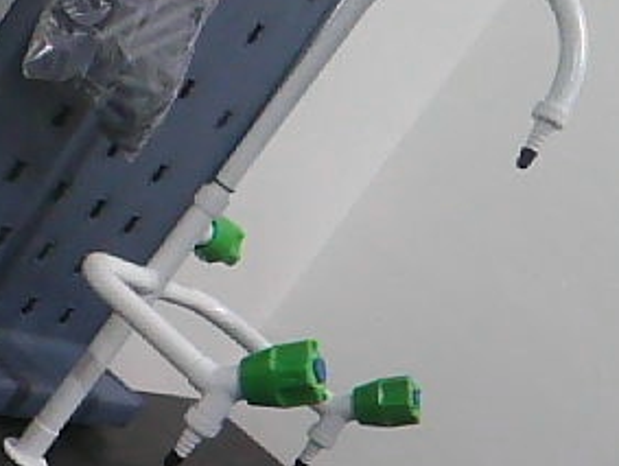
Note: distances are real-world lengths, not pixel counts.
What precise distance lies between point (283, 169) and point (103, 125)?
485 millimetres

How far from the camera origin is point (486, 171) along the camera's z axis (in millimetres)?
1455

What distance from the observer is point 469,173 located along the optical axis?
1463 millimetres

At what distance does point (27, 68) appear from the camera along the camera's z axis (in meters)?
0.707

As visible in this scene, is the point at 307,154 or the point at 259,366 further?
the point at 307,154

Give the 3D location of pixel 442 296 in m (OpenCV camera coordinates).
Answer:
(0.172, 0.084, 1.454)

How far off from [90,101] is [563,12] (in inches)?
12.82

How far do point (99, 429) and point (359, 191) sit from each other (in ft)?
1.887

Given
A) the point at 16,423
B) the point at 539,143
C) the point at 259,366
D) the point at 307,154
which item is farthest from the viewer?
the point at 307,154

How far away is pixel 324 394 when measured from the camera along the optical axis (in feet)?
2.269

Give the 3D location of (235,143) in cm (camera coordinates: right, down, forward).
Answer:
(-7.6, -9.2, 111.4)

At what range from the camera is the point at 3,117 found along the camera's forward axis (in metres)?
0.801

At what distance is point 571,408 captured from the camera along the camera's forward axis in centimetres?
138.0

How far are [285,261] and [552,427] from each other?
0.391 meters

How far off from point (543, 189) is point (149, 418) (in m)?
0.575

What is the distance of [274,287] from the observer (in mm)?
1480

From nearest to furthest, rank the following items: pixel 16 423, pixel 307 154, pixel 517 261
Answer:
pixel 16 423 < pixel 307 154 < pixel 517 261

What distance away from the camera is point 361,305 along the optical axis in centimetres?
148.8

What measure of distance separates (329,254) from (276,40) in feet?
1.638

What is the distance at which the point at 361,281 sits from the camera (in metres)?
1.491

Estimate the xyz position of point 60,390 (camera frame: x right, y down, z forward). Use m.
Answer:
(-0.204, 0.130, 0.867)

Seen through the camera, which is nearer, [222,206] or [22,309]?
[222,206]
